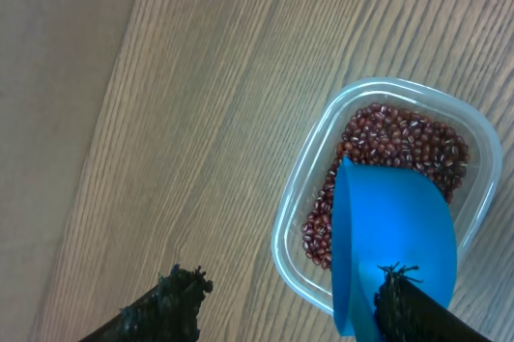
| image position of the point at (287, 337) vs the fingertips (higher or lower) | lower |
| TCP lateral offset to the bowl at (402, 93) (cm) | 6.8 to the right |
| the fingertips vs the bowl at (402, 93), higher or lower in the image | lower |
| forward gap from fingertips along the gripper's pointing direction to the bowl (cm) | 12.9 |
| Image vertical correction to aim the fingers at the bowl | up |
